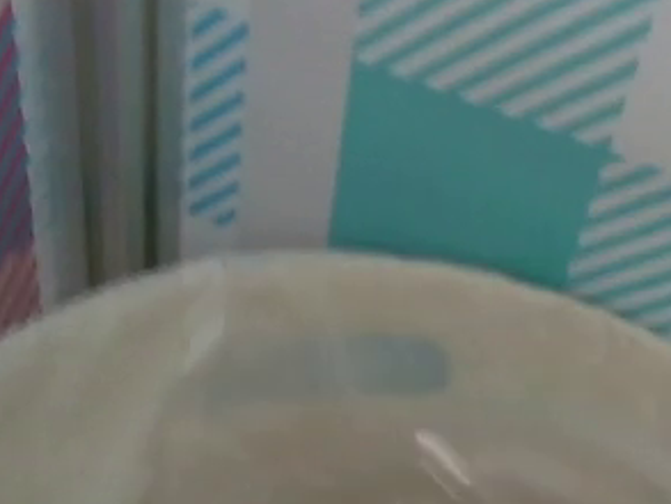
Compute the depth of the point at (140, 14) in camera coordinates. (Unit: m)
0.293 m
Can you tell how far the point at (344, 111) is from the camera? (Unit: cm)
30.2 cm
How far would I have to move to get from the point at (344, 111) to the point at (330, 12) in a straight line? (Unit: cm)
3.3 cm
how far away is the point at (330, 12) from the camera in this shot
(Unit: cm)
28.6 cm
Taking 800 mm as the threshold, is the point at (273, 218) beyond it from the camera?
no
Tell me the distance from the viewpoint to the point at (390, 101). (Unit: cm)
29.2 cm
